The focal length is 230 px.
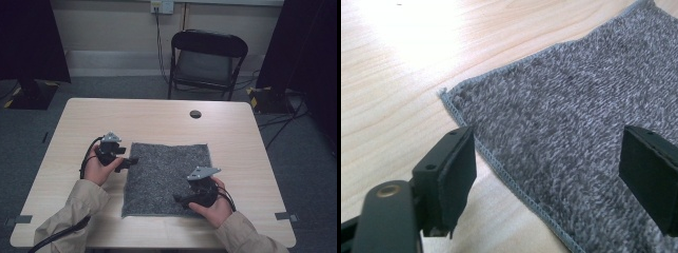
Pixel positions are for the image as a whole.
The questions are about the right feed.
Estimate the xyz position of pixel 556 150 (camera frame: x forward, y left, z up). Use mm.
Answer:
(150, -31, -16)

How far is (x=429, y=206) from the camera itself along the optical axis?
0.068 meters

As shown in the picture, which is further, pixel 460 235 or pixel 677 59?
pixel 677 59

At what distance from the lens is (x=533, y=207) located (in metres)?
0.129

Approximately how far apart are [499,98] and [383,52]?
0.095 metres

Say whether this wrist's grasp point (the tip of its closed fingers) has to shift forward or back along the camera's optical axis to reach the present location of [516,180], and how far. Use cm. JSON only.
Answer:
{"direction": "forward", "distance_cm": 2.4}

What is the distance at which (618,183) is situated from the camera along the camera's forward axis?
0.463ft

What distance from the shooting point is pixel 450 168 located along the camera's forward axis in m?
0.073

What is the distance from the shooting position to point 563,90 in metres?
0.181

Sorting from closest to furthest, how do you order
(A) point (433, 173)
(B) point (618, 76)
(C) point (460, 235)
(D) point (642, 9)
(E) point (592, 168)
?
(A) point (433, 173), (C) point (460, 235), (E) point (592, 168), (B) point (618, 76), (D) point (642, 9)

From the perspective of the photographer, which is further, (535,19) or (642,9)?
(642,9)

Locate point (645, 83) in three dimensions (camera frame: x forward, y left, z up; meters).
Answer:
(0.197, -0.123, 0.038)

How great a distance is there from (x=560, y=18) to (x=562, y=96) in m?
0.105

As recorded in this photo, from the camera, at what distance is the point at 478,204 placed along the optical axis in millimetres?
127

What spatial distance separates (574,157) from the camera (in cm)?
14.9

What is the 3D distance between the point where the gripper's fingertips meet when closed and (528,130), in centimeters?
4.4

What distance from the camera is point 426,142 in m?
0.143

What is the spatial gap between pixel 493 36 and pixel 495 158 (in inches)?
4.62

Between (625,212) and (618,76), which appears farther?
(618,76)

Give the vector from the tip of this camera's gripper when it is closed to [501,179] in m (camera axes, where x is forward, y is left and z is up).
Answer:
(0.023, 0.022, -0.024)

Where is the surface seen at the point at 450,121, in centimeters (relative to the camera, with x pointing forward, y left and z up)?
(15.3, 3.9, 0.3)

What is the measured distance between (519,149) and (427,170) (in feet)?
0.280

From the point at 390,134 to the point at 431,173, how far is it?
0.092 meters

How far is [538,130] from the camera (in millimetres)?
157

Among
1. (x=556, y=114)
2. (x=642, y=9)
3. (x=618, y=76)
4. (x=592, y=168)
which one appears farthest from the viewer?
(x=642, y=9)

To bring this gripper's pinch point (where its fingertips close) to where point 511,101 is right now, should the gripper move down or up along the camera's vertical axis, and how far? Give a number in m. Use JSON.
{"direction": "up", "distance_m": 0.025}

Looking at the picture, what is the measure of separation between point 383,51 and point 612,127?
181 millimetres
